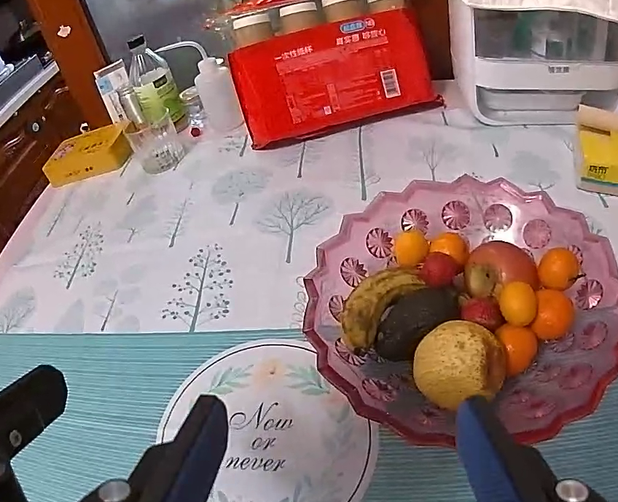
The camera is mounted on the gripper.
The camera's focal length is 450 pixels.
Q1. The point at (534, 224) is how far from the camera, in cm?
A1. 39.5cm, roughly.

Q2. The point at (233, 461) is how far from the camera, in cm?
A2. 34.9cm, roughly.

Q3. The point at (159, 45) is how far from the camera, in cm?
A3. 77.4cm, roughly.

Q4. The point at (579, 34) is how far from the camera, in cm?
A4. 47.1cm, roughly.

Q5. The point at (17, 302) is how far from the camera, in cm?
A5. 57.1cm, roughly.

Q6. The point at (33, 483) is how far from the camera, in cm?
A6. 36.4cm, roughly.

